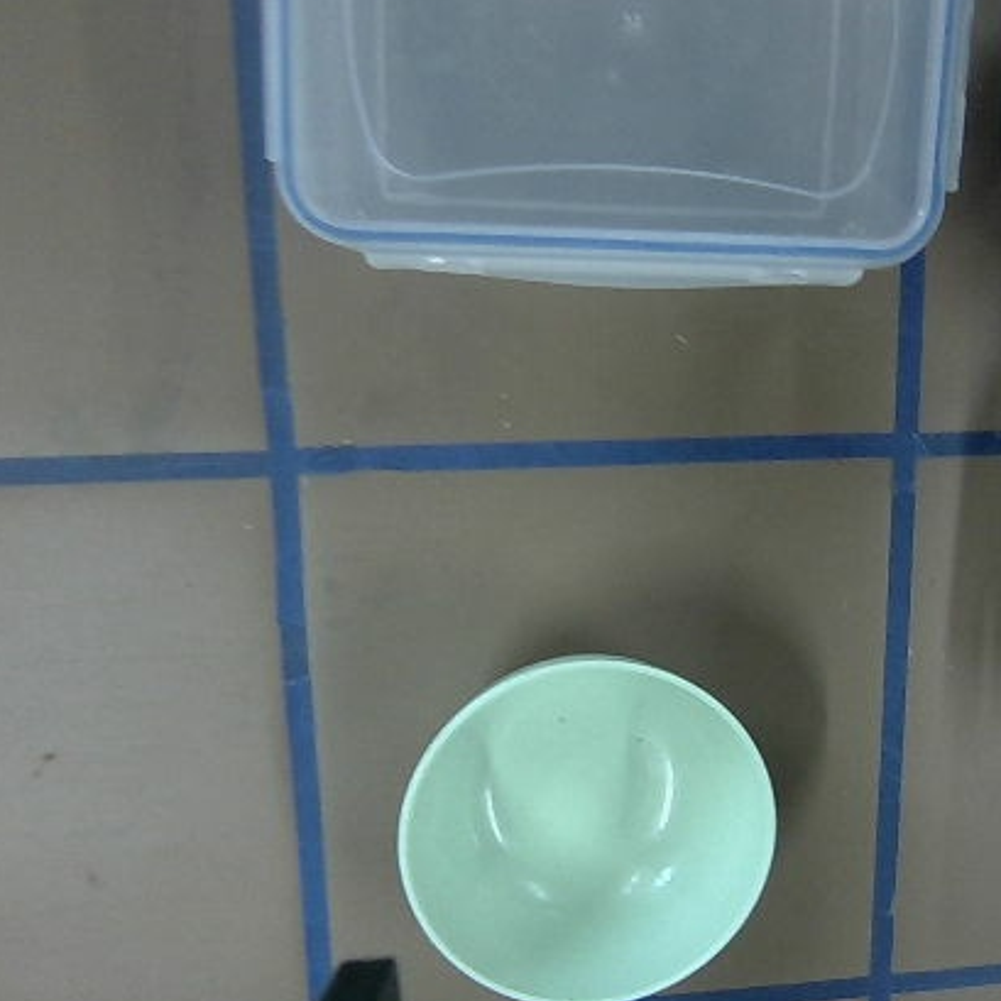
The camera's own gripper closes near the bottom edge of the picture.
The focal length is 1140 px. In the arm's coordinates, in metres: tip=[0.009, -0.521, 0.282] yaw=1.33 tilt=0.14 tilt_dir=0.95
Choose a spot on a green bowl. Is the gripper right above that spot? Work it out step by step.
Green bowl: at (588, 813)
Where the gripper would land: (590, 598)
Offset right in the image ≈ -0.003 m
Offset up in the image ≈ -0.088 m
Image right, in the arm's axes = (cos(yaw), sin(yaw)) = (cos(1.33), sin(1.33)) = (0.238, 0.971)
Image up, in the arm's axes = (-sin(yaw), cos(yaw)) = (-0.971, 0.238)
Move = offset right × image right + offset up × image up = -0.003 × (0.238, 0.971) + (-0.088) × (-0.971, 0.238) = (0.085, -0.024) m
New position = tip + move = (0.009, -0.521) + (0.085, -0.024) = (0.094, -0.545) m
Distance to move = √(0.085² + (-0.024)²) = 0.088 m
Lined up (within 0.02 m)? 0.088 ≥ 0.02, so no
